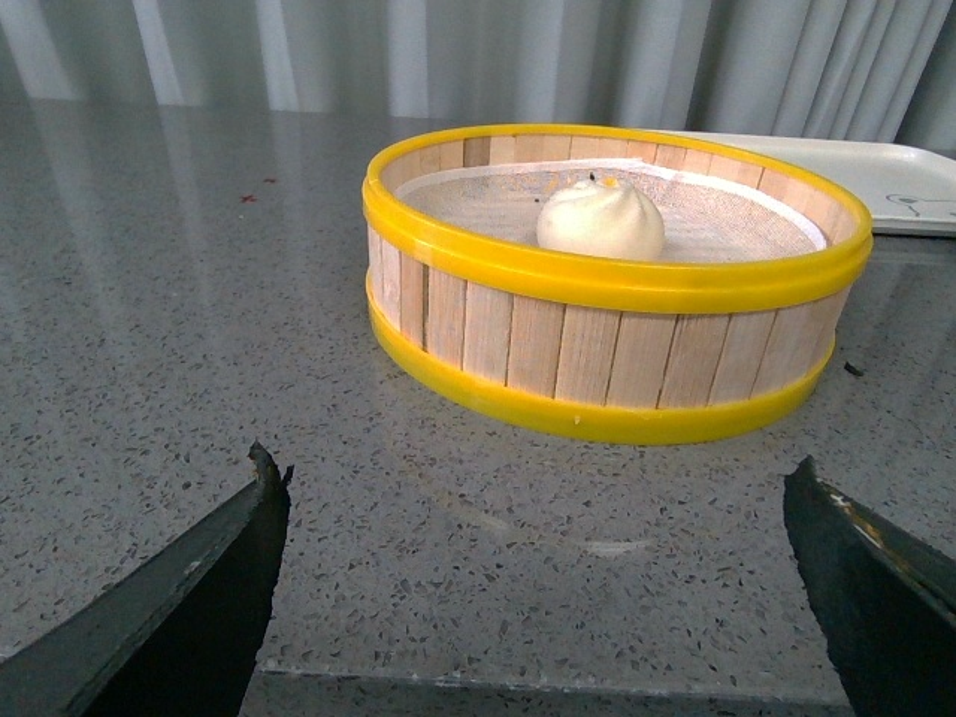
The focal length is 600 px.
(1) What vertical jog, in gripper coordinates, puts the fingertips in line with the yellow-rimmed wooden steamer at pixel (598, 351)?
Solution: The TCP, moving up or down in the gripper's own frame to center on the yellow-rimmed wooden steamer at pixel (598, 351), needs to go 2.3 cm down.
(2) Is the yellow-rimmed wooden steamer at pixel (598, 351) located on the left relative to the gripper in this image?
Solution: no
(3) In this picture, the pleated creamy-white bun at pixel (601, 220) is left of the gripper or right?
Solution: Horizontally, the pleated creamy-white bun at pixel (601, 220) is offset from the gripper to the right.
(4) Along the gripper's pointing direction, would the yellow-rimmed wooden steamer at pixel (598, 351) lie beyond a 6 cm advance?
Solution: yes
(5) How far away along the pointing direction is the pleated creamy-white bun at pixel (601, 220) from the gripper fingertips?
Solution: The approach depth from the fingertips to the pleated creamy-white bun at pixel (601, 220) is about 16.9 cm.
